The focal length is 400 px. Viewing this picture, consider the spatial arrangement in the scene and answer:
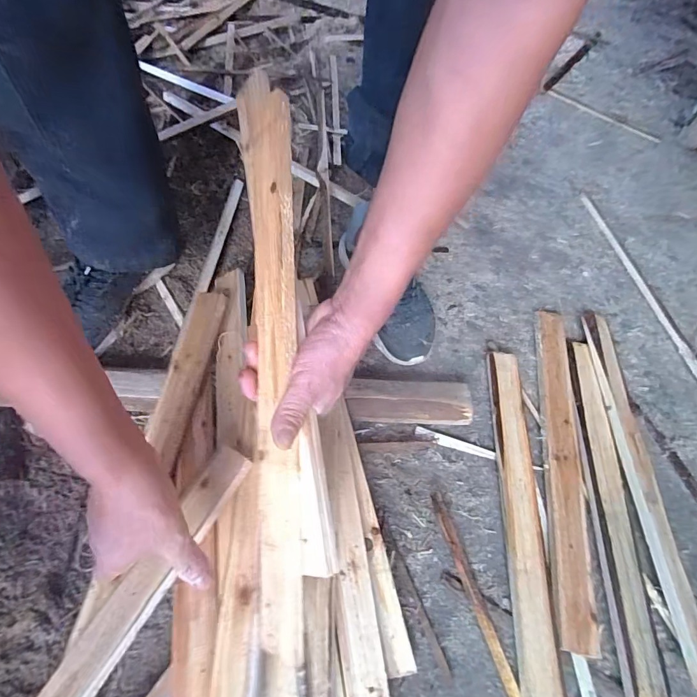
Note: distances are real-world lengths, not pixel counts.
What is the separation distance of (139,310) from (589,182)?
3.047 feet

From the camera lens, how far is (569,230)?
0.836 metres

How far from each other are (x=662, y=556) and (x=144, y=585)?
1.906 feet

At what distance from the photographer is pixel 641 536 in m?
0.497

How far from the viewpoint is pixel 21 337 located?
0.203 meters

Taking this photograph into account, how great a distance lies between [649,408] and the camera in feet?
2.088

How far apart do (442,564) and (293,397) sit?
29.9 centimetres

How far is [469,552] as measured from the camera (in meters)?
0.474

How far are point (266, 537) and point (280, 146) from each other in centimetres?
34.6

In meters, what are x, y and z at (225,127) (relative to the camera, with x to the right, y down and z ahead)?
(-0.247, -0.431, 0.832)

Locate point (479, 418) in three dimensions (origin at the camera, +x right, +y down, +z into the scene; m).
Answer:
(0.190, 0.106, 0.592)

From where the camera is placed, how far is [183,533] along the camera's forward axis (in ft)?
0.990

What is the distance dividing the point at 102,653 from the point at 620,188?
1.161 meters

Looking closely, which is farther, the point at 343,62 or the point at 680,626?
the point at 343,62

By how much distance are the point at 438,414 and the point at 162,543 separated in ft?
1.241

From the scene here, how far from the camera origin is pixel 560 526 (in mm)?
490

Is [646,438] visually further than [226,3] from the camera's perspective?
No

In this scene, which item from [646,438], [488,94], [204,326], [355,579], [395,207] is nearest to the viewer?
[488,94]

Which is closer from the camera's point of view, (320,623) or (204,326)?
(320,623)

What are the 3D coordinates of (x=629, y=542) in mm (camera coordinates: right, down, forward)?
(339, 239, 484)

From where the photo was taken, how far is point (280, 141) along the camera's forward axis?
0.376 meters

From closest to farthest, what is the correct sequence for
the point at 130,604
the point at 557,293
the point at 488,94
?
the point at 488,94 → the point at 130,604 → the point at 557,293

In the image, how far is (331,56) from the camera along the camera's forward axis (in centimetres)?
108.7
